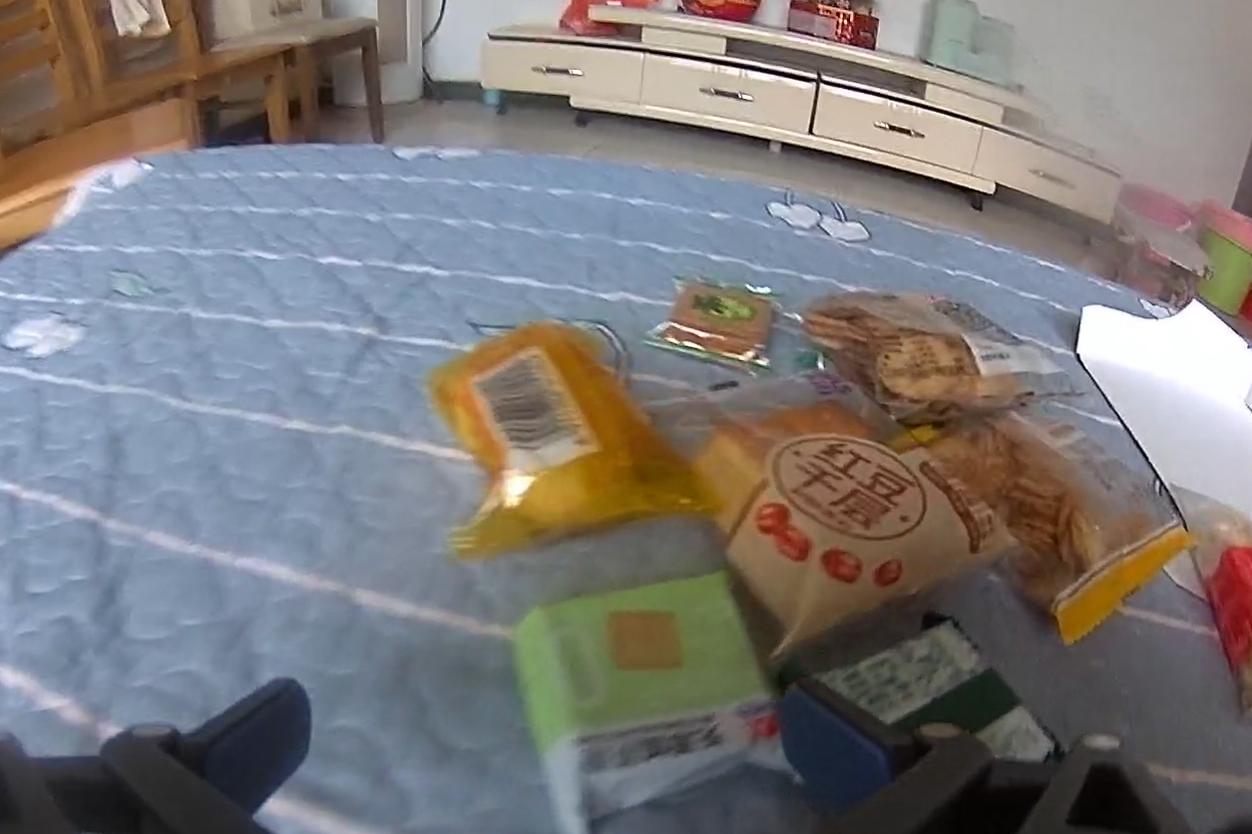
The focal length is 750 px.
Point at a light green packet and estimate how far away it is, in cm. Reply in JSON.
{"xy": [642, 681], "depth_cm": 15.8}
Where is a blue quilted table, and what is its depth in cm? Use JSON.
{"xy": [175, 452], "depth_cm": 24.1}
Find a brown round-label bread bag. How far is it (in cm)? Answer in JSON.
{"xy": [842, 522], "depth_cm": 17.8}
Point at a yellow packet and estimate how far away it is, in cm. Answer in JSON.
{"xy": [543, 433], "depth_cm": 18.5}
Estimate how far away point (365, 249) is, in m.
0.363
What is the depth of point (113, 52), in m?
1.426
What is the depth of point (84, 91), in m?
1.356
